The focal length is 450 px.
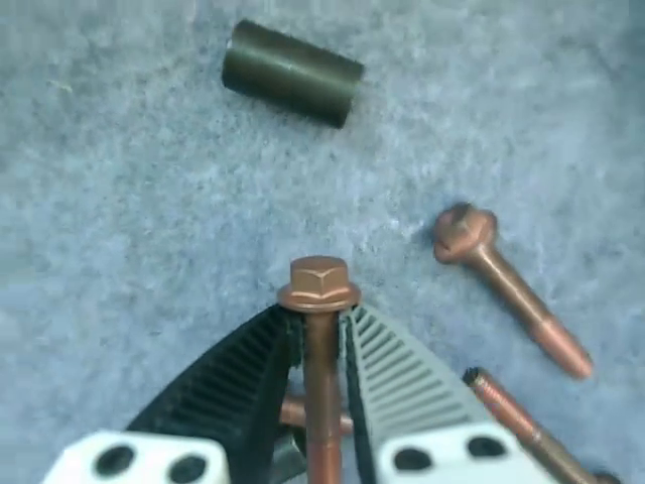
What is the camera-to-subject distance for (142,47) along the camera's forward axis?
130mm

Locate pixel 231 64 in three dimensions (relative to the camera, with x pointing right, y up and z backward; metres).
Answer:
(-0.023, 0.045, -0.116)

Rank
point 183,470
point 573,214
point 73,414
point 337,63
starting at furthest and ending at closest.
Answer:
point 73,414
point 573,214
point 337,63
point 183,470

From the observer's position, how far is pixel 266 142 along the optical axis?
5.36 inches

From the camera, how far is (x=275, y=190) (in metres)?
0.140

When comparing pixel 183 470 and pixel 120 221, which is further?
pixel 120 221

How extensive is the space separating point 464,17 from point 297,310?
9.2 cm

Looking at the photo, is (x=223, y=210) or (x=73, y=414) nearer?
(x=223, y=210)

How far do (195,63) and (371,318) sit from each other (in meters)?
0.087

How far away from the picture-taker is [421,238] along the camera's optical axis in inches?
5.62

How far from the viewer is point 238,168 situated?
138mm

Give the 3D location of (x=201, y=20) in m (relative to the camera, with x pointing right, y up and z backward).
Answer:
(-0.034, 0.062, -0.127)

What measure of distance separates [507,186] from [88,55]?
129 mm

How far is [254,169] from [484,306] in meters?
0.086

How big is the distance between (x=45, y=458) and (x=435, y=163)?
0.175 m

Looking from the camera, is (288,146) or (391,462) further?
(288,146)

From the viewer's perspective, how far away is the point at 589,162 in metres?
0.135

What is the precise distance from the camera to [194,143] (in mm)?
137

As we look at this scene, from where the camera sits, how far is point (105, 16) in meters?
0.128

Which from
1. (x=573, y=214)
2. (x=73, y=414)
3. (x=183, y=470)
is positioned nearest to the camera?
(x=183, y=470)

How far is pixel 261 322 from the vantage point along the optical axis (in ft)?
0.387

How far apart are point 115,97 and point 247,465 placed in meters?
0.108

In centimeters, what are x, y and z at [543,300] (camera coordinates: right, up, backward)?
(7.1, -1.9, -14.7)
